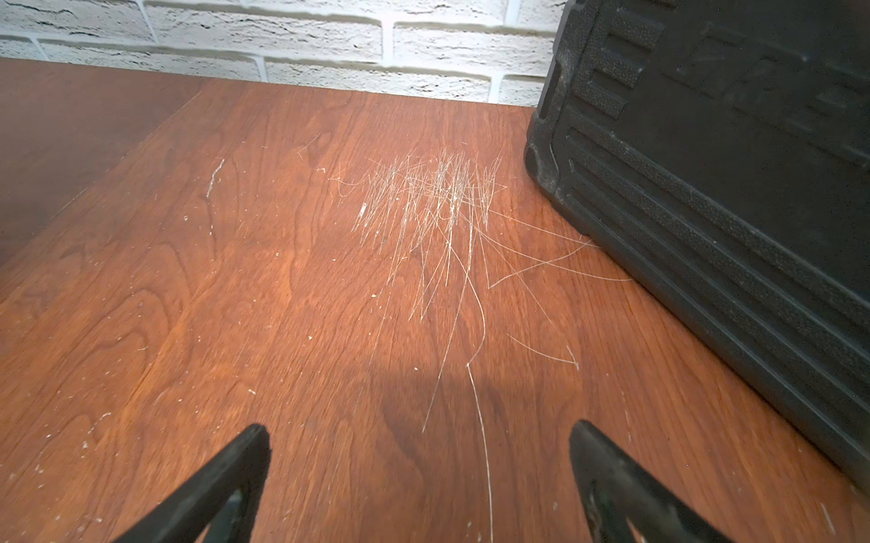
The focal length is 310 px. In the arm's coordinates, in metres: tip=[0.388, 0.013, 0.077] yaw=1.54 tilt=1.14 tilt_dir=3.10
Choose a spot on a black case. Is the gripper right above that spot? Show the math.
Black case: pixel (707, 188)
Where the gripper would land: (421, 470)
Gap right in the picture ≈ 0.145 m
Gap up in the picture ≈ 0.109 m
Picture right, in the arm's axes = (cos(yaw), sin(yaw)) = (cos(1.54), sin(1.54)) = (0.031, 1.000)
Picture up, in the arm's axes = (-sin(yaw), cos(yaw)) = (-1.000, 0.031)
Move = gap right * picture right + gap up * picture up = 0.145 * (0.031, 1.000) + 0.109 * (-1.000, 0.031) = (-0.105, 0.148) m
Goal = tip + move = (0.388, 0.013) + (-0.105, 0.148) = (0.283, 0.161) m
Distance to move = sqrt((-0.105)^2 + 0.148^2) = 0.181 m
Lined up (within 0.02 m)? 0.181 >= 0.02, so no
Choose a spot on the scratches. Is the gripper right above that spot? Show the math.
Scratches: pixel (438, 197)
Where the gripper would land: (421, 470)
Gap right in the picture ≈ 0.012 m
Gap up in the picture ≈ 0.182 m
Picture right, in the arm's axes = (cos(yaw), sin(yaw)) = (cos(1.54), sin(1.54)) = (0.031, 1.000)
Picture up, in the arm's axes = (-sin(yaw), cos(yaw)) = (-1.000, 0.031)
Move = gap right * picture right + gap up * picture up = 0.012 * (0.031, 1.000) + 0.182 * (-1.000, 0.031) = (-0.182, 0.018) m
Goal = tip + move = (0.388, 0.013) + (-0.182, 0.018) = (0.206, 0.031) m
Distance to move = sqrt((-0.182)^2 + 0.018^2) = 0.183 m
Lined up (within 0.02 m)? 0.183 >= 0.02, so no
